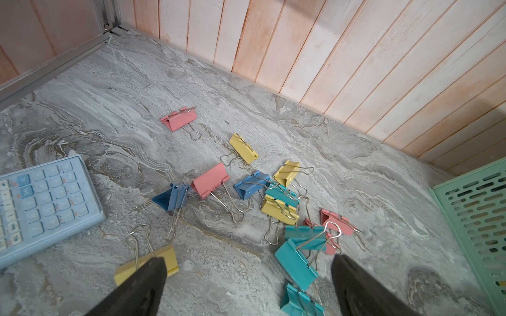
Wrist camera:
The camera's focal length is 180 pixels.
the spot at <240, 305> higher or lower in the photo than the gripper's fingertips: lower
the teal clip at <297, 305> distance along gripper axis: 0.041 meters
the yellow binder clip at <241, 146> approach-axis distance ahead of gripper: 0.205 meters
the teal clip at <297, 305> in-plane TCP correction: right by 0.053 meters / down by 0.125 meters
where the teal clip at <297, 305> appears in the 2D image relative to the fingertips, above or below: below
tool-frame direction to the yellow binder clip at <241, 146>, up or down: down
